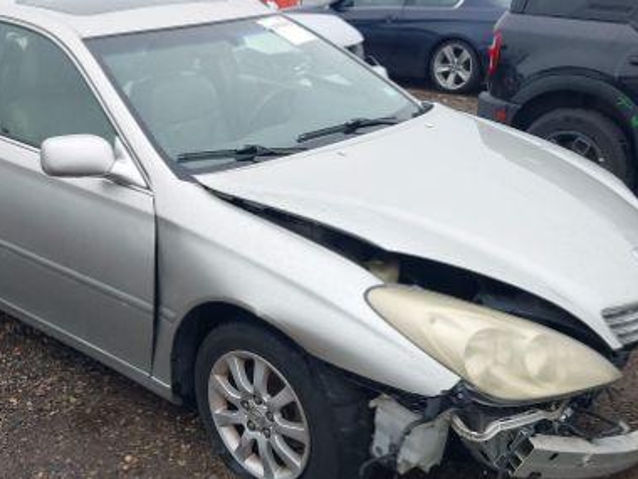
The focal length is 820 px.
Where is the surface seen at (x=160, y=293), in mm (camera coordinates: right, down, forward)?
(-581, 197, 2954)

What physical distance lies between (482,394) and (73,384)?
202 cm

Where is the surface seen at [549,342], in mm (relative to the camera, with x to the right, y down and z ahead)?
(690, 310, 2540)

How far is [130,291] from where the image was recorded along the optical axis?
3.03 meters

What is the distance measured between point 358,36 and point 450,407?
20.2 ft

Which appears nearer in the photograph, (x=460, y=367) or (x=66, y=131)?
(x=460, y=367)

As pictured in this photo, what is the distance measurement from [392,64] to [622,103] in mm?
5317

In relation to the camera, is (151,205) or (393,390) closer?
(393,390)

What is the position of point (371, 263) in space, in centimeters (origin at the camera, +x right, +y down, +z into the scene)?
(18, 8, 281)

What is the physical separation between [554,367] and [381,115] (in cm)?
161

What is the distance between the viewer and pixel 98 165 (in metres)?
2.86

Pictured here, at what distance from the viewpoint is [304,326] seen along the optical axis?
2.53 m

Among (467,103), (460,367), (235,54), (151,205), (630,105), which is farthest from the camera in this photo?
(467,103)

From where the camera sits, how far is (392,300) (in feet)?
8.28

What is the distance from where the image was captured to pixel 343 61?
409 cm

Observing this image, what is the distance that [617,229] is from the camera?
3073 millimetres

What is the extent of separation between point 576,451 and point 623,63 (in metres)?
3.42

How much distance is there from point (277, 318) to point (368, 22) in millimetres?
8357

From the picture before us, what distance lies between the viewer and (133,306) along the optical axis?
304 cm

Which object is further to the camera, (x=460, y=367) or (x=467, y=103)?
(x=467, y=103)

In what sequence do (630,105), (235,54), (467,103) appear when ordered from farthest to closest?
(467,103), (630,105), (235,54)

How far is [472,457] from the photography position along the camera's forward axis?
9.12 feet

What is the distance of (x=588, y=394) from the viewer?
2.65m
